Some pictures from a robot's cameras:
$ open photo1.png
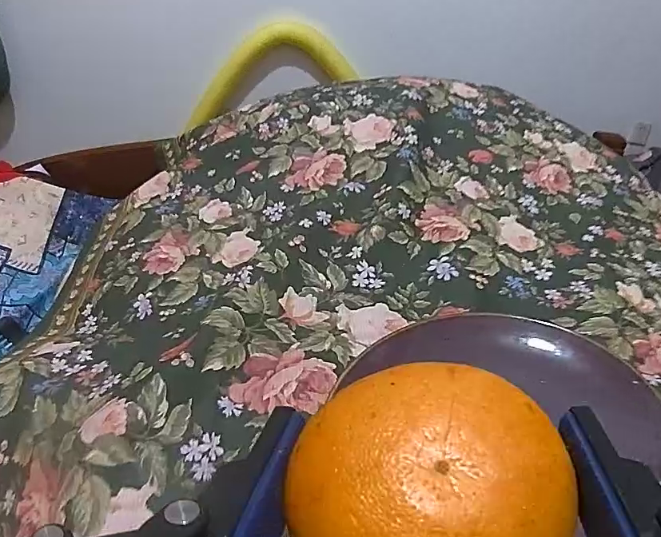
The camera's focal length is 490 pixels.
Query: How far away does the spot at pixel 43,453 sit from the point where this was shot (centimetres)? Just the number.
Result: 22.1
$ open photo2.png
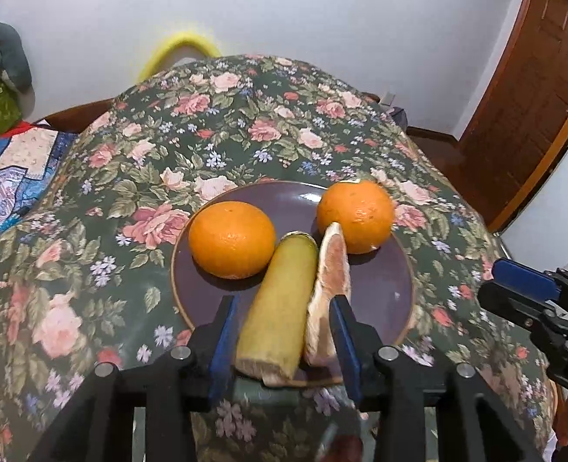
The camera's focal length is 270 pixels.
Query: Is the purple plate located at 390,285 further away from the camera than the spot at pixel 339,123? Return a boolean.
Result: False
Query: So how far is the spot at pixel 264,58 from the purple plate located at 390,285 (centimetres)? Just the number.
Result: 52.3
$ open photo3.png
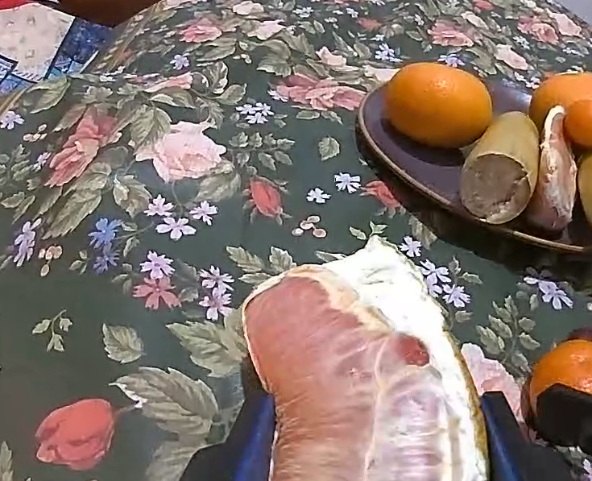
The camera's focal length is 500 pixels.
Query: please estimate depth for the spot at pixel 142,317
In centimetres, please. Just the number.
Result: 16.3
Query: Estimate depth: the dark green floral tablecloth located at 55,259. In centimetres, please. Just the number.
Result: 19.6
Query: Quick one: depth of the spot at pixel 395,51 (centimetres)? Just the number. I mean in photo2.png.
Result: 124.8
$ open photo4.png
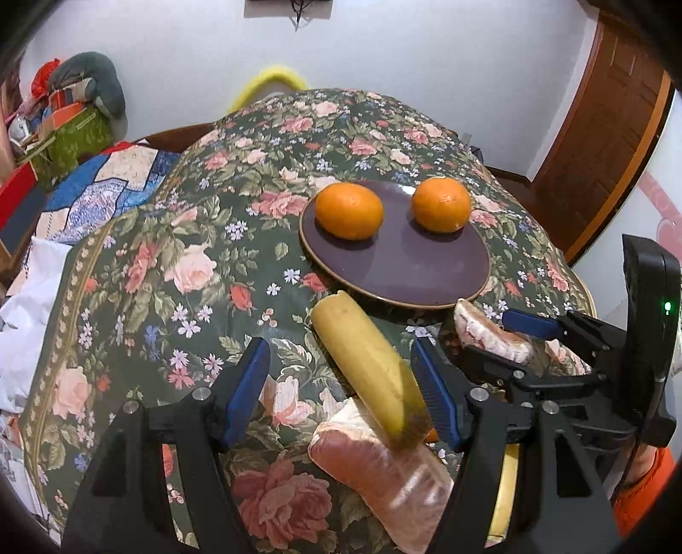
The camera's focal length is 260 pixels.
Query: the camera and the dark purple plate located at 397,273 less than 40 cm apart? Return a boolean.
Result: True
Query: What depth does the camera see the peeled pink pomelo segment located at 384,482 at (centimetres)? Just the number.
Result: 11.0
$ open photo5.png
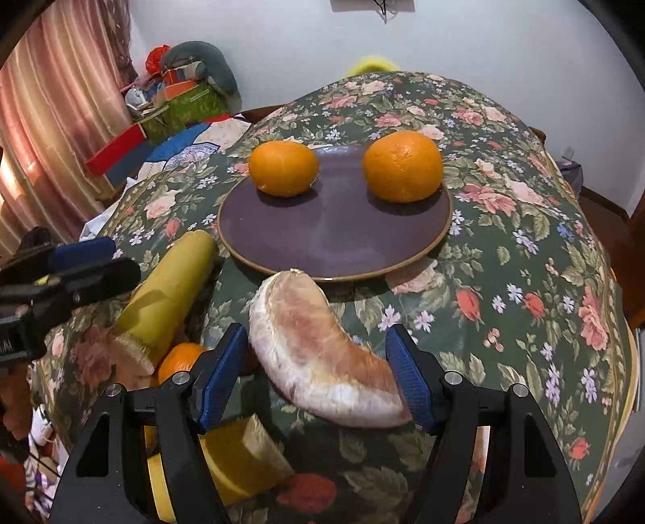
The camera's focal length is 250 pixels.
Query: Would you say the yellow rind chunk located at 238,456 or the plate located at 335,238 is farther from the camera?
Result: plate
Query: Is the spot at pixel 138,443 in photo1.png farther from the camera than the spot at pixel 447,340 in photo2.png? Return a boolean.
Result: True
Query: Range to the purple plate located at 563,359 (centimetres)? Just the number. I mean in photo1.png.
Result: 27.4
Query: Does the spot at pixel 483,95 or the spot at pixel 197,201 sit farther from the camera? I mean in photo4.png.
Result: spot at pixel 483,95
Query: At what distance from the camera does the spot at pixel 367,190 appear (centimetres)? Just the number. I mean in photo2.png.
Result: 21.0
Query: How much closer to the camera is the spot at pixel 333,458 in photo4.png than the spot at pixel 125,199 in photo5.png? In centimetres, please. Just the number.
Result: 21.3
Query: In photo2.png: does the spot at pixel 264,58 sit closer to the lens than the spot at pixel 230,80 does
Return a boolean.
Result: False
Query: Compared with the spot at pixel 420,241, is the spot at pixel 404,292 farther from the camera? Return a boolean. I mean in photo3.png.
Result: False
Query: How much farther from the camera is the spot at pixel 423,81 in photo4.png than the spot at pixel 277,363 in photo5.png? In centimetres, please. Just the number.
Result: 105.4
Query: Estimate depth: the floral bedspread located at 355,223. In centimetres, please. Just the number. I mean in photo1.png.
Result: 41.5
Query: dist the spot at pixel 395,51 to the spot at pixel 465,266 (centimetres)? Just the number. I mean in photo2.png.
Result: 156.6
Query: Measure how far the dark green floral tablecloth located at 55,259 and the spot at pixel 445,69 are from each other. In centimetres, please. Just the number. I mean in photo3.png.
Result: 22.8
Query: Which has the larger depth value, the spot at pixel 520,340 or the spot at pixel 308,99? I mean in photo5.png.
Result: spot at pixel 308,99
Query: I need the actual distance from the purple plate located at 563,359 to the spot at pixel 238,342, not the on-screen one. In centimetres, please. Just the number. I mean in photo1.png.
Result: 19.9
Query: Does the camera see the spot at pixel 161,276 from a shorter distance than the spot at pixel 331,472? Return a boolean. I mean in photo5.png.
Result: False
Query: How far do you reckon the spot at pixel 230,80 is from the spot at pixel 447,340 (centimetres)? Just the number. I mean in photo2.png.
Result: 49.6
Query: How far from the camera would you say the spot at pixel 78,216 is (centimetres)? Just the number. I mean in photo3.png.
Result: 20.3
